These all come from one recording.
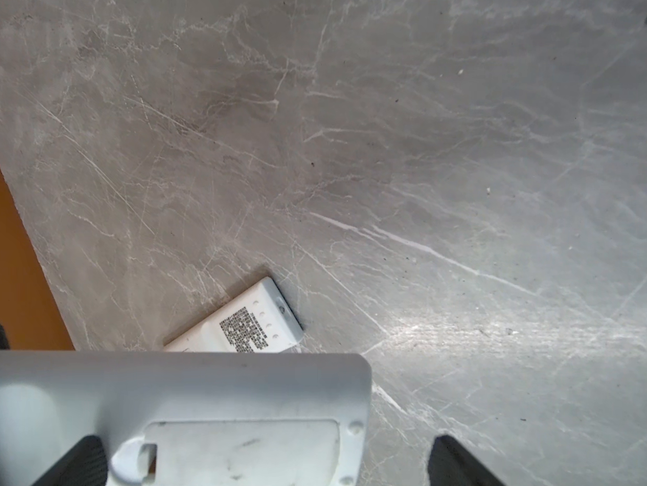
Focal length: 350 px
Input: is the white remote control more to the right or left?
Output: left
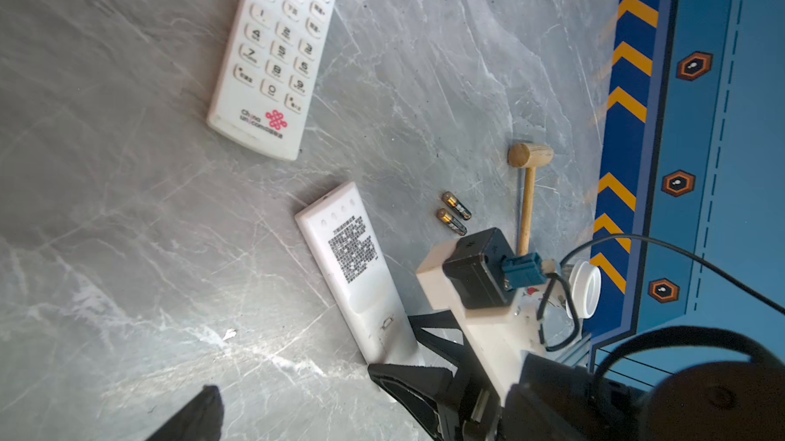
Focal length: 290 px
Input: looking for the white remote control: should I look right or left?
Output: left
